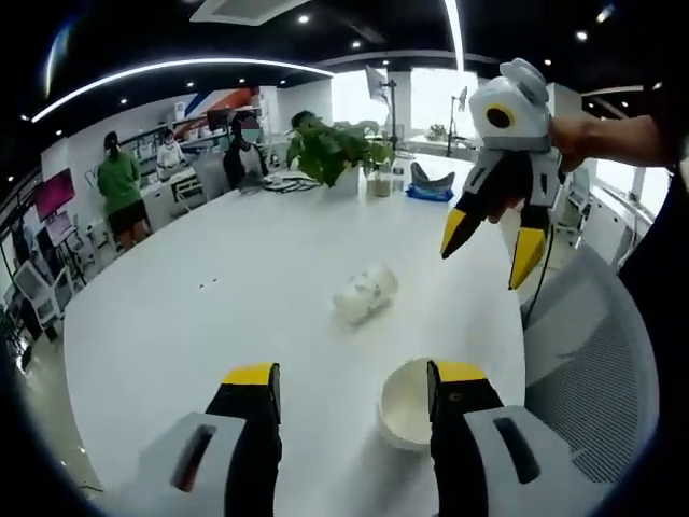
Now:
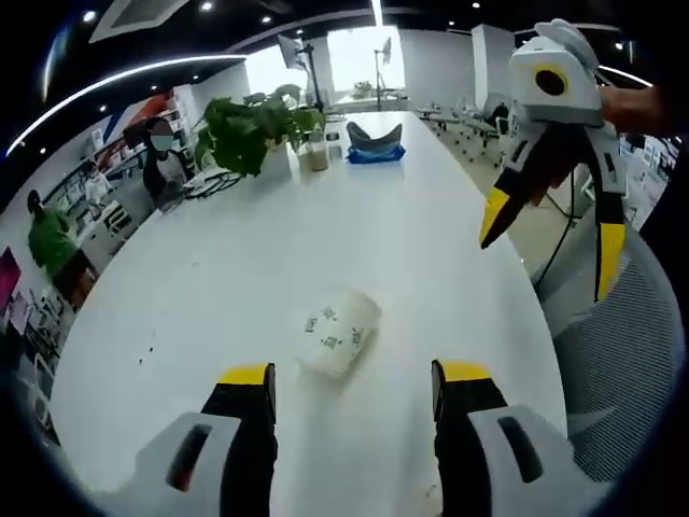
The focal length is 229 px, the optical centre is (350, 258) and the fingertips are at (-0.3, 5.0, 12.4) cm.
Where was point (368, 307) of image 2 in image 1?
[390, 277]
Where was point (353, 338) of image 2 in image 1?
[375, 292]
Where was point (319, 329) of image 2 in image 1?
[355, 280]
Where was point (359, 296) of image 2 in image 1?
[386, 268]
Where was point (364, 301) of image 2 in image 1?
[388, 272]
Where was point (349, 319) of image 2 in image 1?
[376, 278]
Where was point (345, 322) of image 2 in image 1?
[373, 279]
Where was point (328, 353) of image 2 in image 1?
[357, 297]
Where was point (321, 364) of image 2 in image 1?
[350, 301]
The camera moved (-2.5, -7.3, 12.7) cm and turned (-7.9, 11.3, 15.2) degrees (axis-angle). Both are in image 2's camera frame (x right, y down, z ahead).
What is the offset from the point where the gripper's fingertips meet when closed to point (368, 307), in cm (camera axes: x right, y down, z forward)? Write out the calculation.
Same point in image 1: (390, 277)
Lens distortion: small
Without the rotation = (390, 277) rotated by (7.9, -11.3, -15.2) degrees = (344, 241)
Parallax in y = 241 - 307 = -66 px
Pixels from centre = 241 - 258 = -17 px
Depth = (focal length * move down - pixels from centre * move ahead) / parallax = (229 * (-7.3) - (-17) * 12.7) / (-66) = (-1671.7 - (-215.9)) / (-66) = -1455.8 / (-66) = 22.1 cm
Right of the camera = (x - centre x) * depth / focal length = (368 - 350) * 22.1 / 229 = 1.7 cm
Down from the camera = (y - centre y) * depth / focal length = (307 - 258) * 22.1 / 229 = 4.7 cm
From the fingertips = (right, down, depth) - fingertips = (1.7, 4.7, 22.1) - (-0.3, 5.0, 12.4) = (2.0, -0.3, 9.7) cm
If I closed now, would that point be between the fingertips? no
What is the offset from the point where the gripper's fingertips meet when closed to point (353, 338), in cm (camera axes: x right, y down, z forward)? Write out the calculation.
Same point in image 1: (375, 292)
Lens distortion: small
Without the rotation = (375, 292) rotated by (7.9, -11.3, -15.2) degrees = (334, 259)
Parallax in y = 259 - 338 = -79 px
Pixels from centre = 259 - 258 = 1 px
Depth = (focal length * move down - pixels from centre * move ahead) / parallax = (229 * (-7.3) - 1 * 12.7) / (-79) = (-1671.7 - 12.7) / (-79) = -1684.4 / (-79) = 21.3 cm
Right of the camera ~ 0.3 cm
Down from the camera ~ 7.8 cm
From the fingertips = (right, down, depth) - fingertips = (0.3, 7.8, 21.3) - (-0.3, 5.0, 12.4) = (0.6, 2.8, 8.9) cm
If I closed now, would that point be between the fingertips? no
